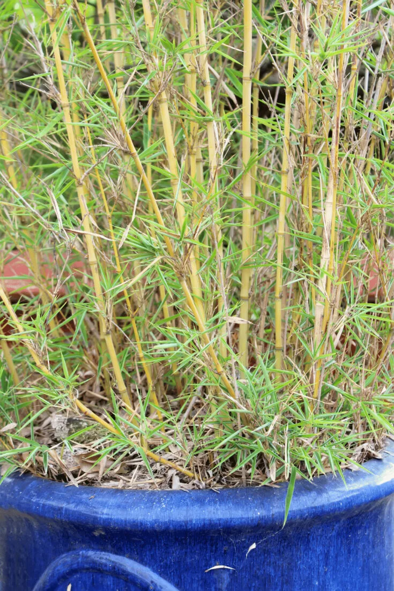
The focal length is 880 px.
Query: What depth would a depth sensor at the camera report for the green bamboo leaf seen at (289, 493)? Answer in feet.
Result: 4.1
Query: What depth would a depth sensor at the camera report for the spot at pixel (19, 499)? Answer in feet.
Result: 4.3
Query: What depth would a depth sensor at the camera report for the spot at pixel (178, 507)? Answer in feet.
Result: 4.1
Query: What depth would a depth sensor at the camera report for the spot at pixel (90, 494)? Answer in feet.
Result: 4.2
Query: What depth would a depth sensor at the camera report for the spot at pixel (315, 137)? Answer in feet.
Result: 4.3
